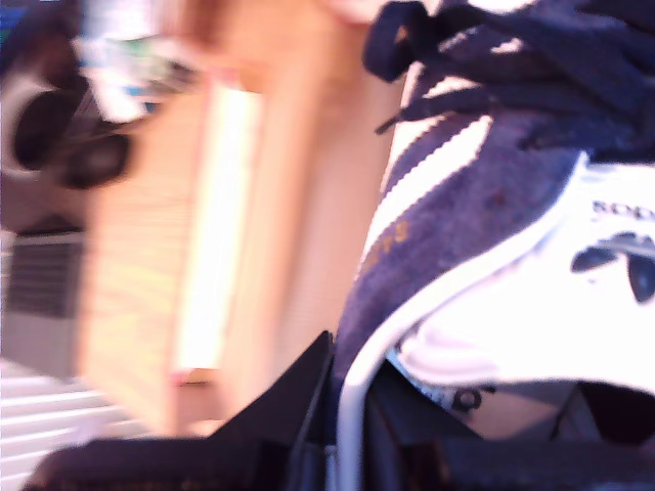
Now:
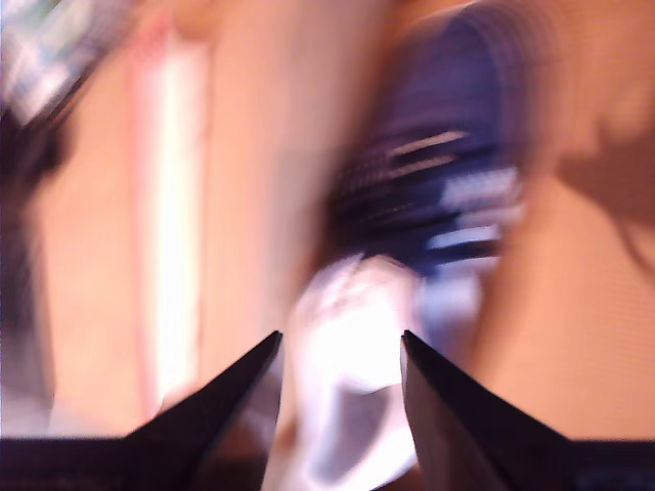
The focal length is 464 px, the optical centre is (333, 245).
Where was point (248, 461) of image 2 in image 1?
on the gripper
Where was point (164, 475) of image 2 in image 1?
on the gripper
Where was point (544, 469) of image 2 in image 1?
on the gripper
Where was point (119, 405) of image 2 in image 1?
[145, 368]
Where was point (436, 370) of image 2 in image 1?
on the gripper
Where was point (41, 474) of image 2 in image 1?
on the gripper
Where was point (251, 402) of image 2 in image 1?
on the gripper
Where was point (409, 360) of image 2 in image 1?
on the gripper
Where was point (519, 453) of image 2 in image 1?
on the gripper
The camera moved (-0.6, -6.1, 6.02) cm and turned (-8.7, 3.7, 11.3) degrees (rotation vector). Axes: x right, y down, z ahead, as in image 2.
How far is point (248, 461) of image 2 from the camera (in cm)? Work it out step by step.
Match in image 1: it moves with the camera, so can't triangulate
Depth ~ 9.8 cm
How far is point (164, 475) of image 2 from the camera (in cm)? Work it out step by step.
Match in image 1: it moves with the camera, so can't triangulate
Depth ~ 6.2 cm
